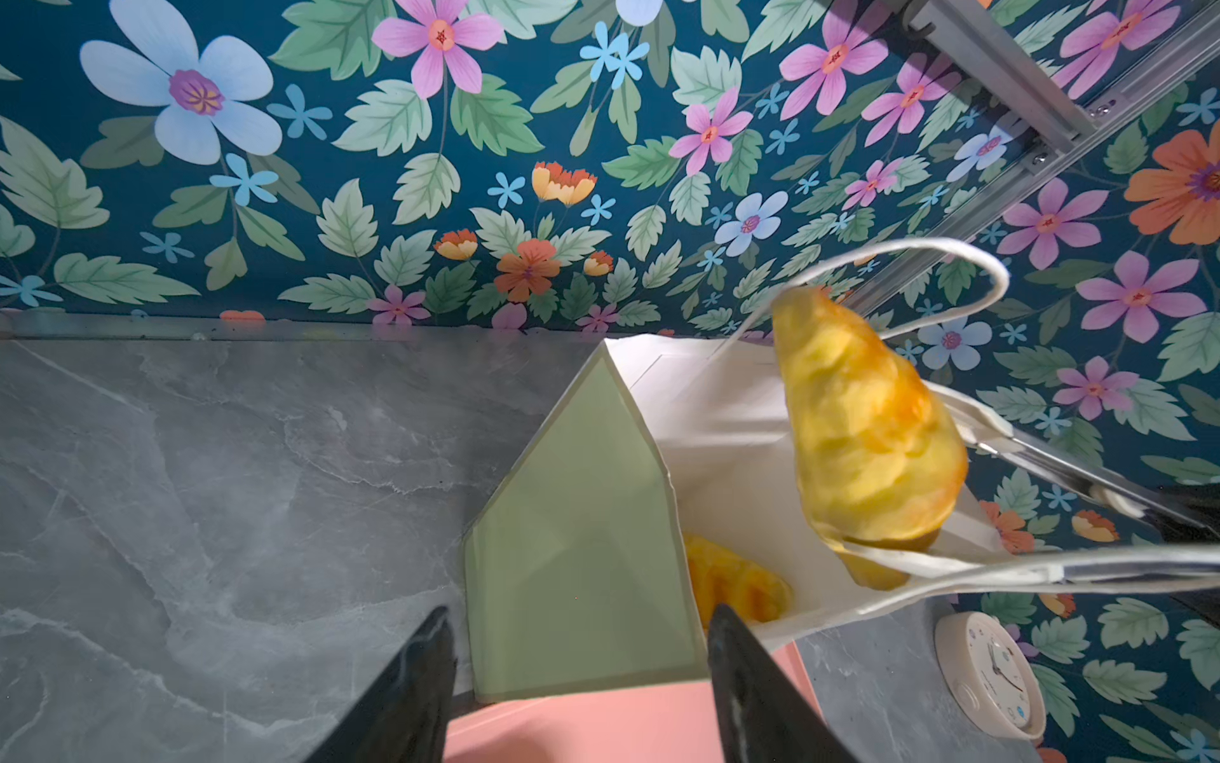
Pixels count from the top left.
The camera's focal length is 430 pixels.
Now find how far the round clock at column 993, row 674 is from the striped croissant at column 865, row 436.

approx. 63.2 centimeters

What would the striped croissant measure tip to tip?

approx. 9.9 centimeters

